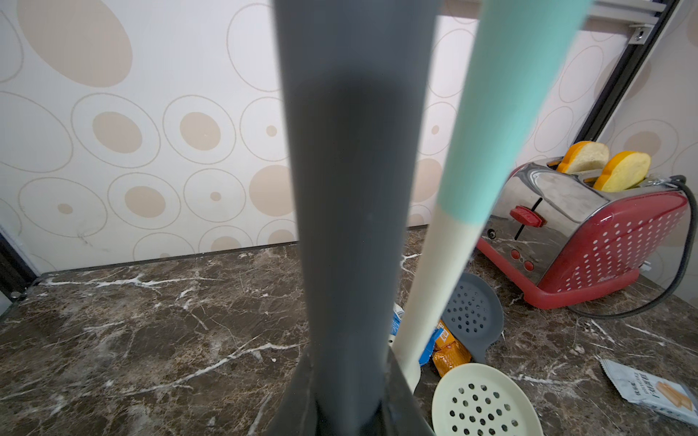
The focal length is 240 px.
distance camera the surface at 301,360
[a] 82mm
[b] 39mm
a
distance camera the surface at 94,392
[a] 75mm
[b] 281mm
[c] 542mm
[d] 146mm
b
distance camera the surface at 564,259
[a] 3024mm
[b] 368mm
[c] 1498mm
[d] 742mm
b
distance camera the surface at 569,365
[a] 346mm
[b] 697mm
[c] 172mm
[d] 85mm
a
